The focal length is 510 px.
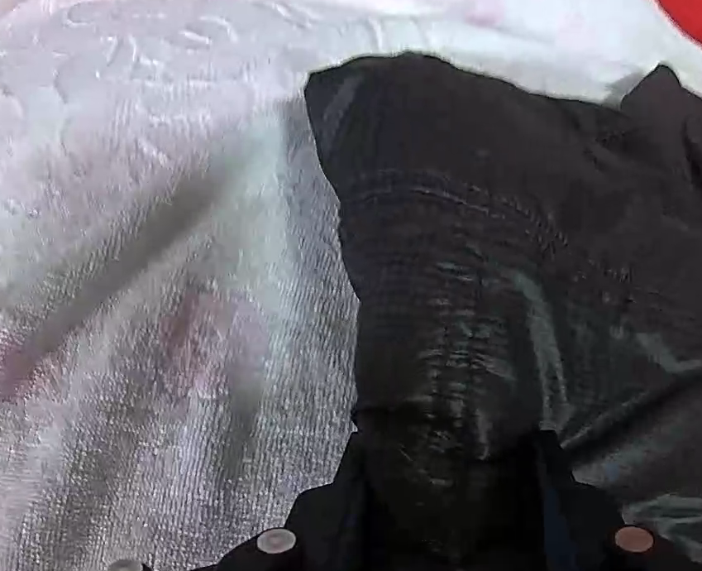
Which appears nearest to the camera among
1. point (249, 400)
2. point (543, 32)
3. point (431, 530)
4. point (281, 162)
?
point (431, 530)

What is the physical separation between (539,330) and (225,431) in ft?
0.34

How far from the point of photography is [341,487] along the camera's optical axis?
9.5 centimetres

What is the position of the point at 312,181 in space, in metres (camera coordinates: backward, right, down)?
(-0.216, -0.017, -0.044)

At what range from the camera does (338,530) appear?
0.269ft

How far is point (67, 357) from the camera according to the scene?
0.521 ft

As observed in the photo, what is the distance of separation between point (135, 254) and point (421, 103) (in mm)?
122

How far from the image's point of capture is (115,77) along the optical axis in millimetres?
239

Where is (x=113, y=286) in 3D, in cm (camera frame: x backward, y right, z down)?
(-17.6, -8.9, -0.1)

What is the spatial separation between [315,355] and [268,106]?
0.416ft

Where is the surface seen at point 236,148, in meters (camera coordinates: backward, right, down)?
(-0.217, -0.052, -0.060)

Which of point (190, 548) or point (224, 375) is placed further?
point (224, 375)

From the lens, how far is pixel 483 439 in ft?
0.35

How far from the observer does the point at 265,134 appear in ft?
0.74

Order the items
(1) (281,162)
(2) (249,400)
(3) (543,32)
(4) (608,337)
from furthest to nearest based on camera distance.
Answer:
1. (3) (543,32)
2. (1) (281,162)
3. (2) (249,400)
4. (4) (608,337)

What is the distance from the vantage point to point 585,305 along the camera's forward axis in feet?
0.45

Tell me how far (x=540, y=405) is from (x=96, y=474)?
138mm

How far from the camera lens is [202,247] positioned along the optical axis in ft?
0.62

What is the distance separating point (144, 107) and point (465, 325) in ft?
0.64

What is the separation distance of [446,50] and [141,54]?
18.4 cm

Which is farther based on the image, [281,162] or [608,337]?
[281,162]

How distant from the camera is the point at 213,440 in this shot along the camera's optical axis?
157mm

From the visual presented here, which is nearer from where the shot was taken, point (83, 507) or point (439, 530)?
point (439, 530)
